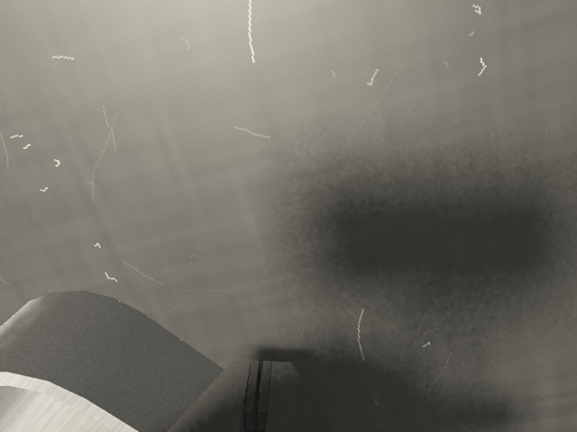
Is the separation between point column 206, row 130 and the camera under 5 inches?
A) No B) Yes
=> B
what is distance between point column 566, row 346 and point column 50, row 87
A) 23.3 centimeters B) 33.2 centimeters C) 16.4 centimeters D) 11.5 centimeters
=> C
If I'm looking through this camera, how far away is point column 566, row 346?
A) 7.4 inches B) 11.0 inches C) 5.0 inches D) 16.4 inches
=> C
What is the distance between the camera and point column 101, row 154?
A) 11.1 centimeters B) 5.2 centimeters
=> A
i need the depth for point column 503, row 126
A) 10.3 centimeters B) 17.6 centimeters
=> A
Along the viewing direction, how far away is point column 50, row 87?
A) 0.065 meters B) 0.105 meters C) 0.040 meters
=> B
